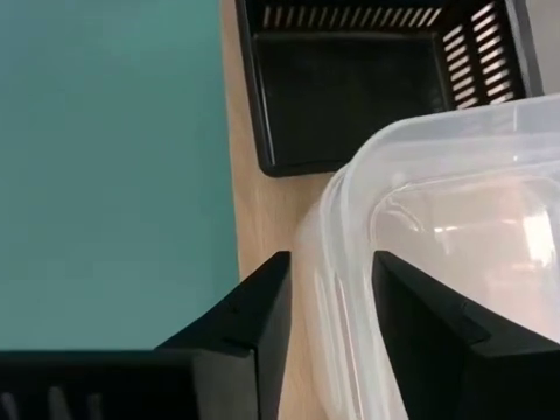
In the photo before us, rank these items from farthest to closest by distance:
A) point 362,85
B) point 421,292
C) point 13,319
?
point 13,319, point 362,85, point 421,292

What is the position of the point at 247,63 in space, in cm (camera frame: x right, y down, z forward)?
(-1.8, -8.5, 22.2)

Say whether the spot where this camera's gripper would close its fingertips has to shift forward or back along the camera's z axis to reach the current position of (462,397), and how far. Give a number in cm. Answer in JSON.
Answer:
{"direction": "back", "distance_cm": 5.0}

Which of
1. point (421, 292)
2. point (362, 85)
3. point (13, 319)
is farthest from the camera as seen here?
point (13, 319)

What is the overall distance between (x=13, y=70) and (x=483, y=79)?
0.389m

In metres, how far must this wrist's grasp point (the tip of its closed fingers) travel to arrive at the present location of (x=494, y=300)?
0.119

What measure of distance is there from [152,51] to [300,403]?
338mm

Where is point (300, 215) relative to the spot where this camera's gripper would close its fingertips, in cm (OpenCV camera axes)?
(-0.6, -1.5, 12.1)

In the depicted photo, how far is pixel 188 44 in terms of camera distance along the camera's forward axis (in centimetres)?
38.5

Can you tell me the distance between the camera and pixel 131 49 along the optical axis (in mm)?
374

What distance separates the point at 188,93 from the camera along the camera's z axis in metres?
0.379

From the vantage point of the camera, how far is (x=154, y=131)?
1.207 feet

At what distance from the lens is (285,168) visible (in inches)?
8.82

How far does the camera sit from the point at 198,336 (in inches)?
2.49

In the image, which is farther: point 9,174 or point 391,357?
point 9,174

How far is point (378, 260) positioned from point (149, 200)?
300 mm

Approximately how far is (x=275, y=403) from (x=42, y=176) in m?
0.341

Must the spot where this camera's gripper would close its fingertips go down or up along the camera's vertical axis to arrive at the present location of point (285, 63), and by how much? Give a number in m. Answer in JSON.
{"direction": "up", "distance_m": 0.115}

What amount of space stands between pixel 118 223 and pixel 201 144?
0.105 metres

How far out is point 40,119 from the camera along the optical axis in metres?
0.350

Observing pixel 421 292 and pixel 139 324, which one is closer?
pixel 421 292

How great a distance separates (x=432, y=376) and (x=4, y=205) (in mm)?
375

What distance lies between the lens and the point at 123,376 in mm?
35

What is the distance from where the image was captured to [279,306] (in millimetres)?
82

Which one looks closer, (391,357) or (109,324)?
(391,357)

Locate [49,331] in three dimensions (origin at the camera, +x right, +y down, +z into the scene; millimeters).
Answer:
(-191, 102, 328)

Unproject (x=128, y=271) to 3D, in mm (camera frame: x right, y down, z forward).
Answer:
(-133, 54, 346)
